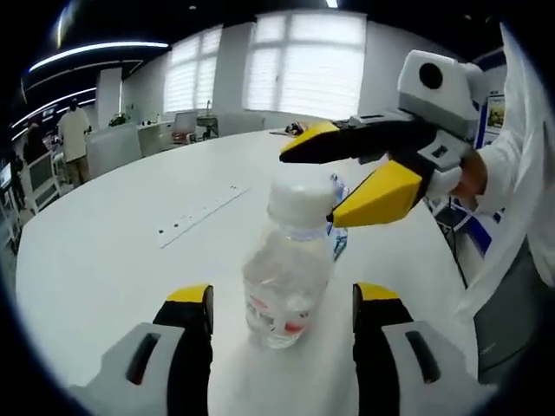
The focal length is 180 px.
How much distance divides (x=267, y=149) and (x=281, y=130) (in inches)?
35.46

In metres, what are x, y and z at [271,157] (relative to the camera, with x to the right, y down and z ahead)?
(-0.049, -0.211, 0.769)

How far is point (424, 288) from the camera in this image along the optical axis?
22.4 centimetres

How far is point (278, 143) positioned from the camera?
106.6 cm

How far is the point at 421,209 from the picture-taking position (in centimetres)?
50.3

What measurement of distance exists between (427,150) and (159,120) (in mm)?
3871

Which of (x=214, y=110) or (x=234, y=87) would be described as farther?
(x=214, y=110)

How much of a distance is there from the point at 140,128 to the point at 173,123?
0.623 metres

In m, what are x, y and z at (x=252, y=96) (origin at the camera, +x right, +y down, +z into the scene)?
(-0.461, -1.664, 2.397)

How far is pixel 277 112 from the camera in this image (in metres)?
2.375

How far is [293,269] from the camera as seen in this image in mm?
89

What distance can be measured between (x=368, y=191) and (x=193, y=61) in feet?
13.529

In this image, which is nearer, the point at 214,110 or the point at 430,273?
the point at 430,273

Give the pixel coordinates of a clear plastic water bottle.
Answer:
[287, 268]

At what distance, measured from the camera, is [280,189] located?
0.253ft

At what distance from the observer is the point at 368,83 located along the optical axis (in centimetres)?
174.0

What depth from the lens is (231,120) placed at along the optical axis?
57.40 inches

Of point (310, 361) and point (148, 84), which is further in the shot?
point (148, 84)
